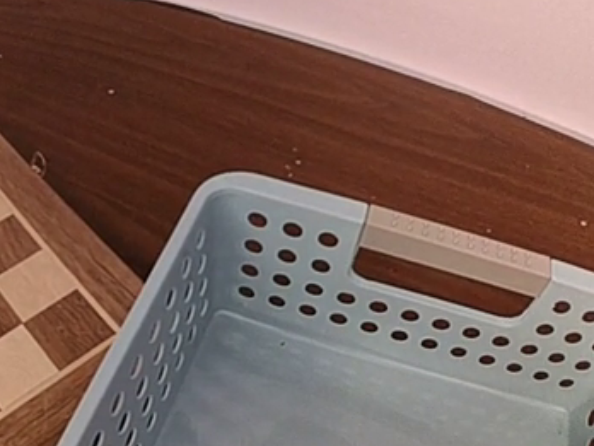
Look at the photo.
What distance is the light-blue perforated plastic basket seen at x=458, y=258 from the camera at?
8.7 inches, roughly.
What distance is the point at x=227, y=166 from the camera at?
13.8 inches, roughly.
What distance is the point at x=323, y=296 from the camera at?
10.0 inches, roughly.
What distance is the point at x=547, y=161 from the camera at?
15.9 inches, roughly.
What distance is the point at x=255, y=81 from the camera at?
16.4 inches, roughly.
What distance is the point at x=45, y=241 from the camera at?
10.4 inches, roughly.
